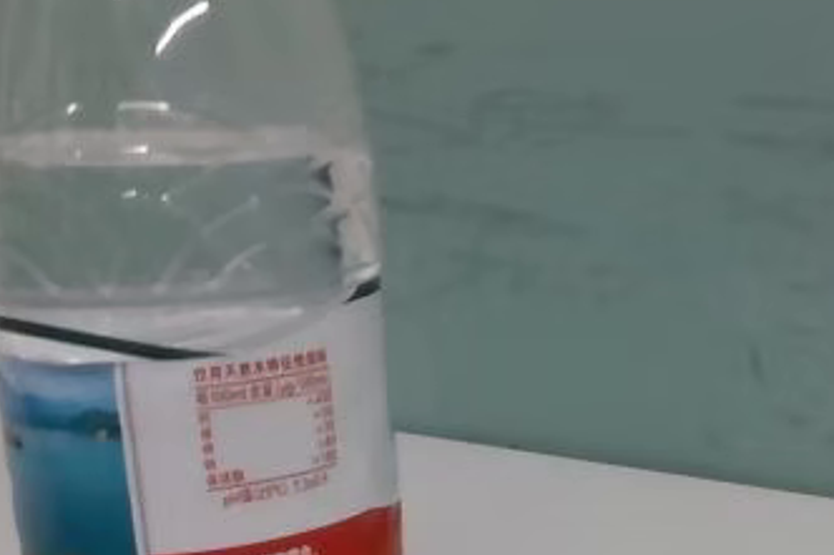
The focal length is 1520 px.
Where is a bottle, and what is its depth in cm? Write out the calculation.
Location: (177, 229)
Edges: (7, 452), (388, 418)
Span in pixels = √((388 - 7)² + (452 - 418)²) = 383 px
Actual span ≈ 6.0 cm
Distance = focal length × actual span / span in pixels = 1520 × 6.0 / 383 = 23.8 cm
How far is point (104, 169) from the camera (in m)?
0.22
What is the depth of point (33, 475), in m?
0.24
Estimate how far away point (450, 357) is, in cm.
64.4
